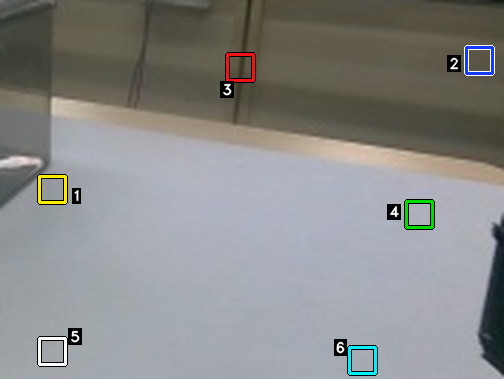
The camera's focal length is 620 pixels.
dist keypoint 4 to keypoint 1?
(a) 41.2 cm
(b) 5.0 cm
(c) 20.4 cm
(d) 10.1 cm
c

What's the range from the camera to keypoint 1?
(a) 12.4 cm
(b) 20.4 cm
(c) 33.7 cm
c

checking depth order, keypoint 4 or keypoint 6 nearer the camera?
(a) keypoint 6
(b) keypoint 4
a

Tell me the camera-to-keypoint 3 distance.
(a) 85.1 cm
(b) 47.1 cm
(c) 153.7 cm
c

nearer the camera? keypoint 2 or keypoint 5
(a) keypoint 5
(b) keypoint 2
a

